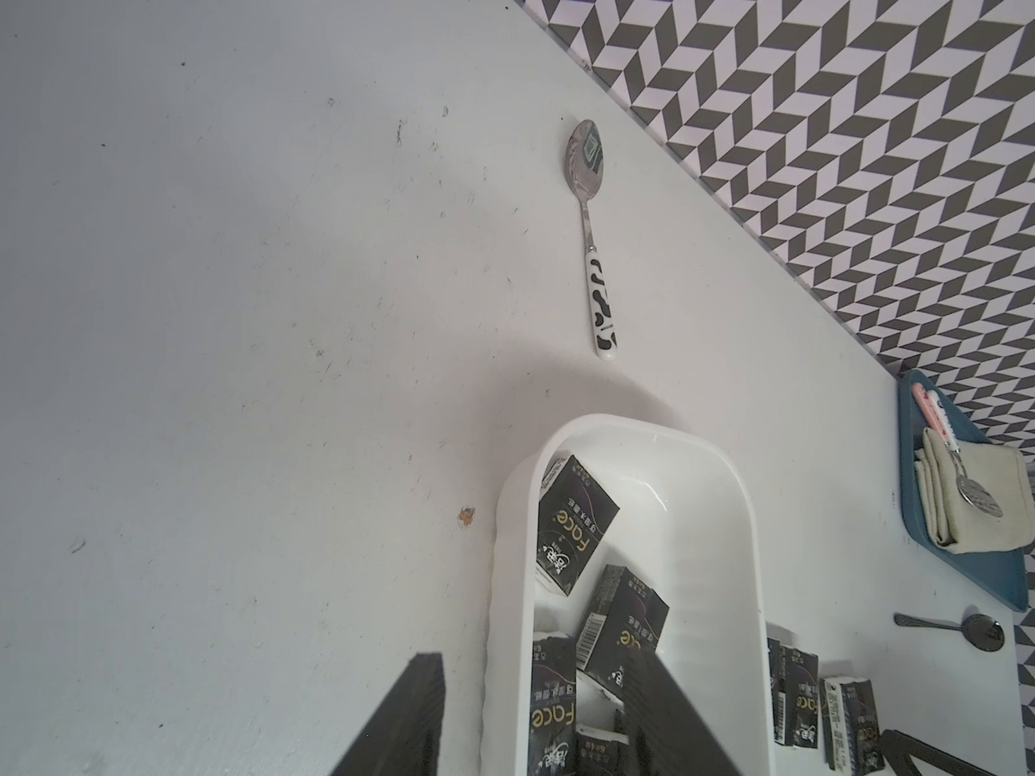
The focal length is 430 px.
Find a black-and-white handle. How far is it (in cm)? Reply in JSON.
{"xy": [599, 297], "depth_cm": 34.5}
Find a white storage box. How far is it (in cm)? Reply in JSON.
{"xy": [681, 531], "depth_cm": 31.6}
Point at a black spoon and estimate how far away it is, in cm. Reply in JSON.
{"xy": [983, 632], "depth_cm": 53.7}
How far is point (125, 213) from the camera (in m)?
0.21
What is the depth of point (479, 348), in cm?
29.0
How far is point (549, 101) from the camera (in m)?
0.38
